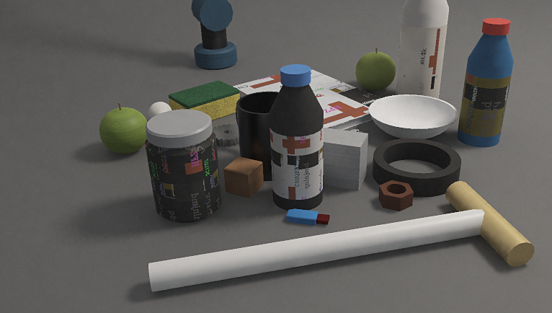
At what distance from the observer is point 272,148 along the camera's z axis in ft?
1.84

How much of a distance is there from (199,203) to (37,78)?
0.61 meters

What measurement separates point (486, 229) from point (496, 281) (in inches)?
2.14

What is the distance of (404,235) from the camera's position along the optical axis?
0.50 meters

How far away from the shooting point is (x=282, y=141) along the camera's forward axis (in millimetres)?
541

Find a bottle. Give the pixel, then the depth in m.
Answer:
[486,86], 0.654 m

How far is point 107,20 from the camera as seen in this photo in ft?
4.53

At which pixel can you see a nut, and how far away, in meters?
(395, 195), 0.566 meters

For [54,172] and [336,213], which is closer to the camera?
[336,213]

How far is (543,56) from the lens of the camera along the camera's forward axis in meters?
1.00

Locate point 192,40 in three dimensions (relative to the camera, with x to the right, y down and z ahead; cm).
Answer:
(-18.4, -25.7, 118.6)

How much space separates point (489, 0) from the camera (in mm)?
1413

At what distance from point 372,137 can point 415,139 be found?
76mm

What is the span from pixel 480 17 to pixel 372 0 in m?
0.31

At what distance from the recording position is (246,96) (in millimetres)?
644

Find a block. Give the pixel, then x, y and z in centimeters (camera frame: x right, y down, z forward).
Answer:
(243,177), at (-3.5, 2.3, 59.1)

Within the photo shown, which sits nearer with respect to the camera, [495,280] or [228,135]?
[495,280]

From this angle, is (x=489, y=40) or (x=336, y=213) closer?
(x=336, y=213)

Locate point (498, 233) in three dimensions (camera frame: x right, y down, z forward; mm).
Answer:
(203, 70, 494)

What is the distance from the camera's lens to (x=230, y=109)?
0.81m
